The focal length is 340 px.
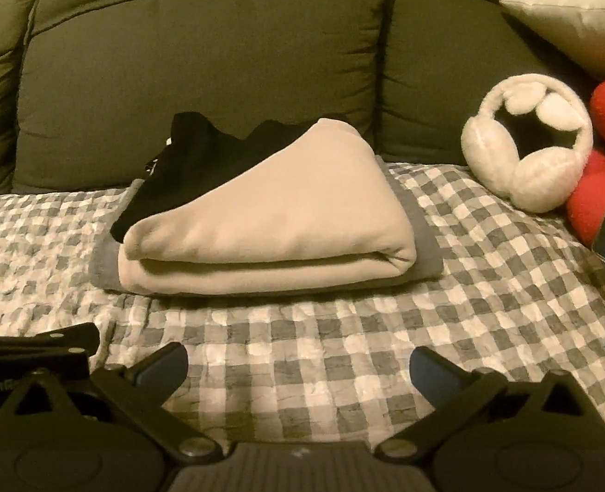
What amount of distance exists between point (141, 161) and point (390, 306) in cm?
33.3

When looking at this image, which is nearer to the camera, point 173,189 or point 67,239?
point 173,189

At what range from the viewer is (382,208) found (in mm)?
221

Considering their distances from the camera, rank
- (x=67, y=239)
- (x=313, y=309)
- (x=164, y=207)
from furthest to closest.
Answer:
(x=67, y=239) > (x=313, y=309) > (x=164, y=207)

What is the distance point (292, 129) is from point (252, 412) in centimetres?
24.5

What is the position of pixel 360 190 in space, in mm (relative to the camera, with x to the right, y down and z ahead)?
(39, -38, 232)

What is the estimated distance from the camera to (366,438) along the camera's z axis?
0.161 m

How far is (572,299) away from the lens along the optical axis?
0.225 metres

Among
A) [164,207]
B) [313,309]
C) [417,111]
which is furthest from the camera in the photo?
[417,111]

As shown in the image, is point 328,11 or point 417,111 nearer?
point 328,11

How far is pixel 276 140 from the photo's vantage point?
300 millimetres

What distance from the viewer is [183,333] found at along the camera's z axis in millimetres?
228

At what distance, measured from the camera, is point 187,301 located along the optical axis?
0.252 m

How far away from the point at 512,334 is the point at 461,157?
0.995 feet

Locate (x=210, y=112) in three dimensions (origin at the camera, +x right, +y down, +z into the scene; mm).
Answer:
(-105, -156, 369)

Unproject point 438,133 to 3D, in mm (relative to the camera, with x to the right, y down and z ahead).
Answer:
(186, -157, 430)

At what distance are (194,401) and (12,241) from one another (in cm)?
33.3

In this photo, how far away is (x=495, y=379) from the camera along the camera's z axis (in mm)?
76

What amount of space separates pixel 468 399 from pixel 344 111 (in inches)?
14.94

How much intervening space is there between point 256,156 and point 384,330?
0.169m

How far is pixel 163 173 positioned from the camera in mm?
234

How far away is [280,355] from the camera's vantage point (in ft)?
0.693
